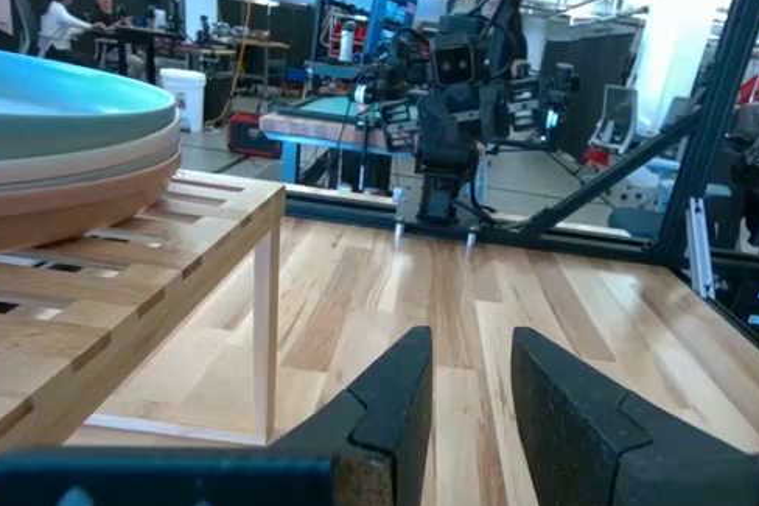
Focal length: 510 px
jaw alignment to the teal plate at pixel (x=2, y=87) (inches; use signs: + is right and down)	-8.8, -2.1
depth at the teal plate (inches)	9.7
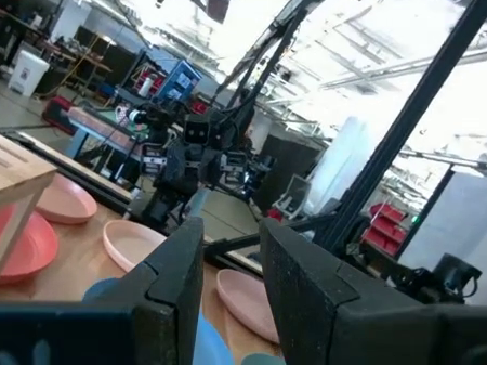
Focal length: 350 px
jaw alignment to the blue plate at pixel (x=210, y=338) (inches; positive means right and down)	-0.1, 12.0
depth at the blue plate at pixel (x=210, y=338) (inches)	18.1
